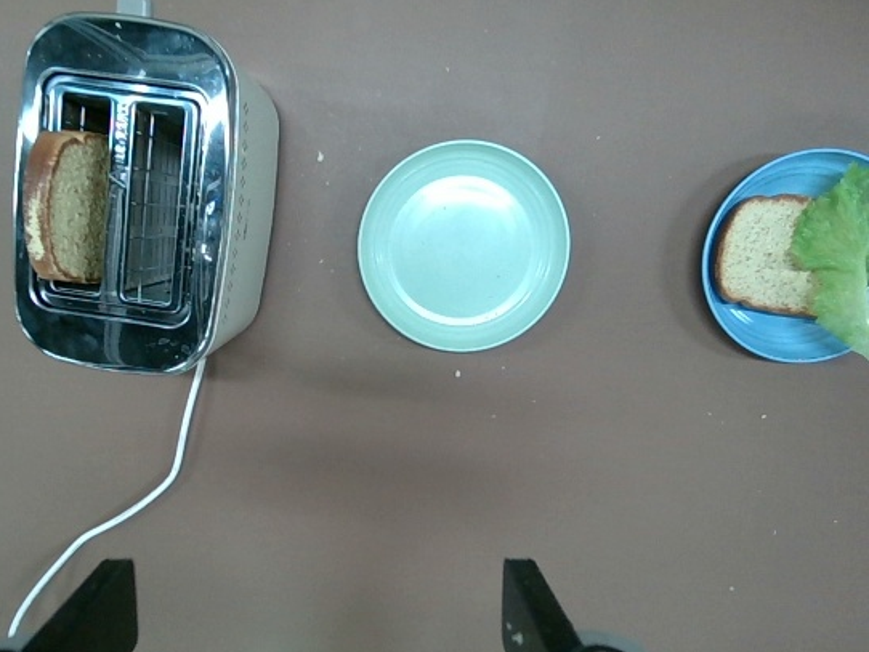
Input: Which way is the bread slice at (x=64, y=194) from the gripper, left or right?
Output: left
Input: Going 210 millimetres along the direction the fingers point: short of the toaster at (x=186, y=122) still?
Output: yes
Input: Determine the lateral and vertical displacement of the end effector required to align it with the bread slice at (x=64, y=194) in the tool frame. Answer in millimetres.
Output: 188 millimetres left, 135 millimetres up
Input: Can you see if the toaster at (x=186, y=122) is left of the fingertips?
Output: yes
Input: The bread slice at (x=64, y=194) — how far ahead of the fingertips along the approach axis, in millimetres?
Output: 260 millimetres
